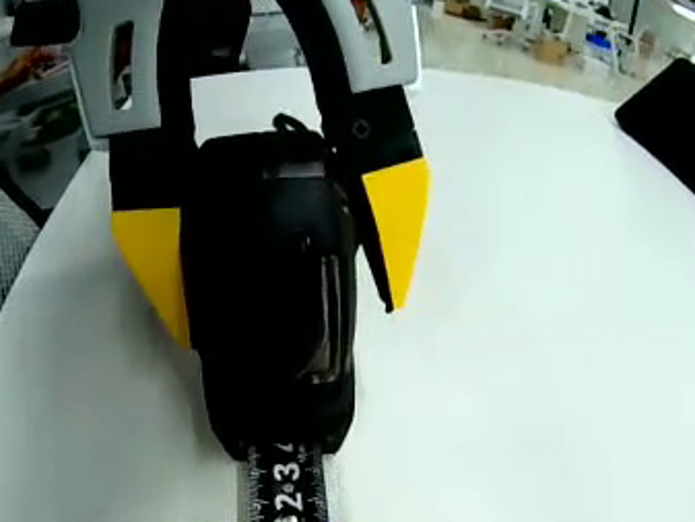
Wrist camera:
- Which is the more distant of the surface at (x=648, y=310) and the case located at (x=273, y=298)?
= surface at (x=648, y=310)
- depth from camera for the blade located at (x=289, y=504)
Give it in millimetres. No need to be exact. Just the number.
= 113
- Compute the depth of the surface at (x=634, y=137) in camera coordinates. Give it in millimetres. No need to be exact. Just the number.
= 412
- If I'm looking through this camera, how far away is the surface at (x=283, y=75) (millimetres)? No need to be exact. Just the number.
= 466
- Depth-wise, the surface at (x=471, y=471) or the surface at (x=541, y=277): which comes first?
= surface at (x=471, y=471)
